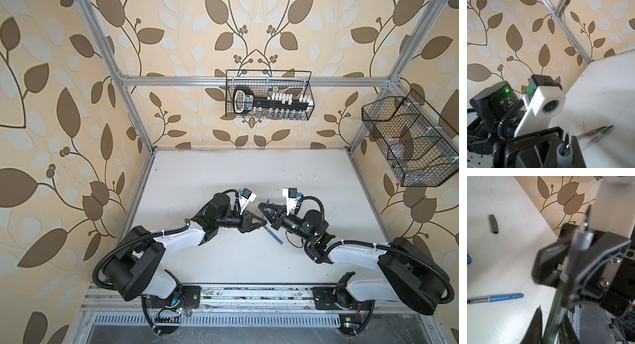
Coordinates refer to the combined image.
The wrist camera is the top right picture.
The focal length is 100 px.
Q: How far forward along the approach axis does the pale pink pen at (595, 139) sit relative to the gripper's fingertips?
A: approximately 5.5 inches
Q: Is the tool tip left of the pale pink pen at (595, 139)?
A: yep
